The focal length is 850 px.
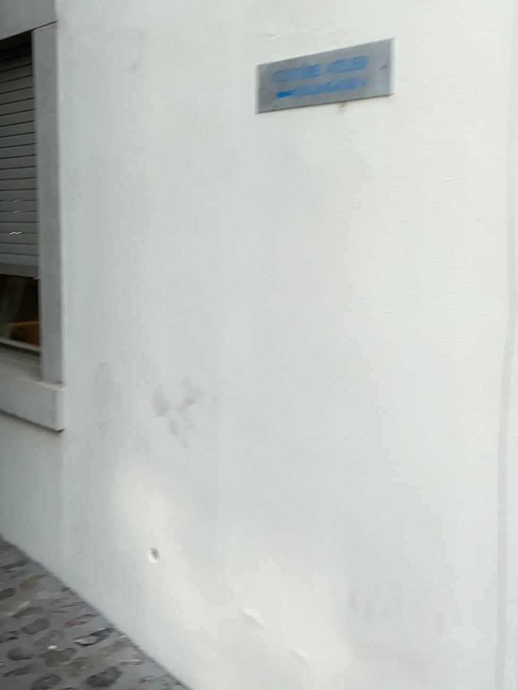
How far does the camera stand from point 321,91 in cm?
178

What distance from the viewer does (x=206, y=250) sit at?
213 cm

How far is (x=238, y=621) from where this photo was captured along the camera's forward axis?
2186 millimetres

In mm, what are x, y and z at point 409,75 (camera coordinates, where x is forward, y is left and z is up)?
(1606, -290, 518)

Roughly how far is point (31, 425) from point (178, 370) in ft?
2.88

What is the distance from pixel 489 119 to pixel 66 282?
154 centimetres

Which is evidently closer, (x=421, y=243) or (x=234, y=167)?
(x=421, y=243)

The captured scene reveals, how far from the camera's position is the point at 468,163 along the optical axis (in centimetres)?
153

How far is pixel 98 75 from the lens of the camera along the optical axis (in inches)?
95.4

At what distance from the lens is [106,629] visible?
259 centimetres

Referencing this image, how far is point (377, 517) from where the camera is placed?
1795mm

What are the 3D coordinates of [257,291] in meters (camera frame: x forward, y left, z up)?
(2.00, 0.00, 0.13)

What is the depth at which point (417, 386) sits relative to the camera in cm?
168

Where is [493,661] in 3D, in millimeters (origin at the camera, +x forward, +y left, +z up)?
(1616, -429, -579)

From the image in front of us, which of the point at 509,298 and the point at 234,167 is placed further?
the point at 234,167

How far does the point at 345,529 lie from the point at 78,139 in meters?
1.42

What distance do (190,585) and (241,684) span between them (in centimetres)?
28

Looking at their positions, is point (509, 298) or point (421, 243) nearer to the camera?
point (509, 298)

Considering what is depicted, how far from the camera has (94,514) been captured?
266 centimetres

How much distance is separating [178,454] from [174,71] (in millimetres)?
1016

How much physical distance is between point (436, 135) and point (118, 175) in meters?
1.11

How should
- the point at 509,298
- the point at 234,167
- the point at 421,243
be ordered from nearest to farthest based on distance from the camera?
1. the point at 509,298
2. the point at 421,243
3. the point at 234,167

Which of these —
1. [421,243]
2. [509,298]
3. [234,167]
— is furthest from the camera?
[234,167]
